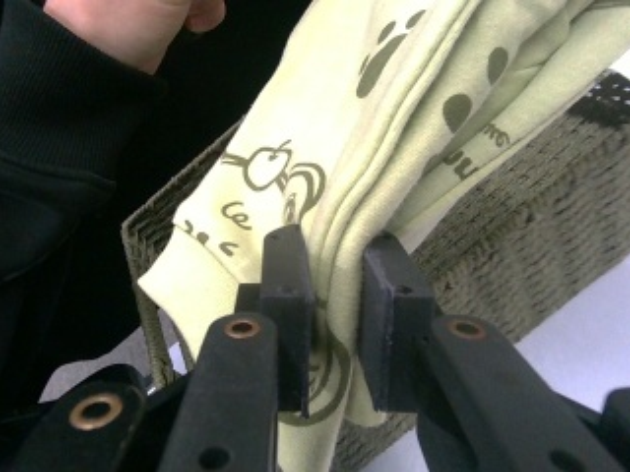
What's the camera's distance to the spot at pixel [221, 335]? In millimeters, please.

67 millimeters

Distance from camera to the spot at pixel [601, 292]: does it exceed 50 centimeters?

nope

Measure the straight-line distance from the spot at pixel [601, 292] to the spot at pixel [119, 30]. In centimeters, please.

31.5 centimeters

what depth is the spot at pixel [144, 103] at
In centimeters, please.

22.7 centimeters

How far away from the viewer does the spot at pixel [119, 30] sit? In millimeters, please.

197 millimeters

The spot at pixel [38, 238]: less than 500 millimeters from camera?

yep

